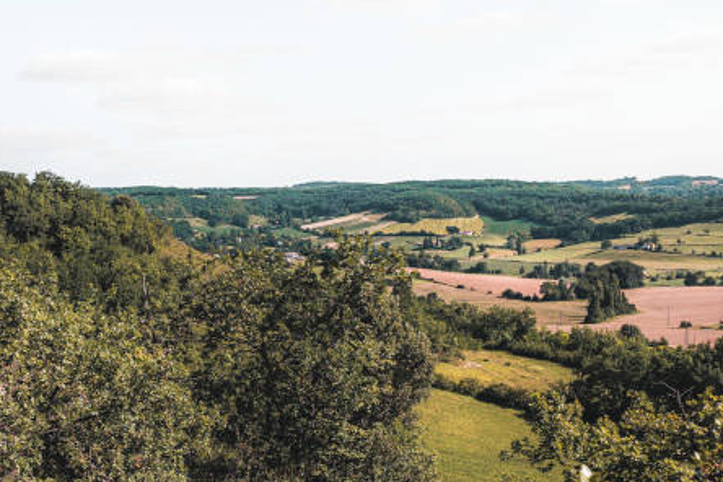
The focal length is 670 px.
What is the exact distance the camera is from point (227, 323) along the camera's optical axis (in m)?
29.4

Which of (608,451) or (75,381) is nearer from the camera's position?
(75,381)

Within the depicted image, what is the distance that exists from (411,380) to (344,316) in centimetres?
896

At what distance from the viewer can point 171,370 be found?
1729cm

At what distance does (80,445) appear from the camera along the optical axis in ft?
44.9

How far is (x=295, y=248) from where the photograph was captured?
113 ft

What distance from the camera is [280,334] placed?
91.0ft

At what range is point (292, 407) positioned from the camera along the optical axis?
26033 mm

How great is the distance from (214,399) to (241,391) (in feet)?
4.00

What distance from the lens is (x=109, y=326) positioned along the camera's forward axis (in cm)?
1696

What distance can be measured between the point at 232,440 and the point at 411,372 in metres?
12.4

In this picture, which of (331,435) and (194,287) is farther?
(194,287)

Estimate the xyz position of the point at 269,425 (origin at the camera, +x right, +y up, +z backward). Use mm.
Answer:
(-3777, -7382, -26324)

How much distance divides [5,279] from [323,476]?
44.9 feet

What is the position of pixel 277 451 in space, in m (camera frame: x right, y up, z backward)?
(-3.41, -8.29, -25.99)

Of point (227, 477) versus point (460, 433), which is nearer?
point (227, 477)

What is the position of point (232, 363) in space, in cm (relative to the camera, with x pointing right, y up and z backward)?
(-546, -516, -2725)

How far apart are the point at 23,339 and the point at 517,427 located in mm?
73334

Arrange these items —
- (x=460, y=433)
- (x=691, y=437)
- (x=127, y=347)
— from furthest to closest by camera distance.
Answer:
(x=460, y=433)
(x=691, y=437)
(x=127, y=347)

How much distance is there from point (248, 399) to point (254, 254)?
7.36 meters

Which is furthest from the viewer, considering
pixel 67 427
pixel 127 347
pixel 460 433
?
pixel 460 433

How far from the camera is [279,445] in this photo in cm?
2600

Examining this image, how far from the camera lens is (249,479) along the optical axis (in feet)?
88.5
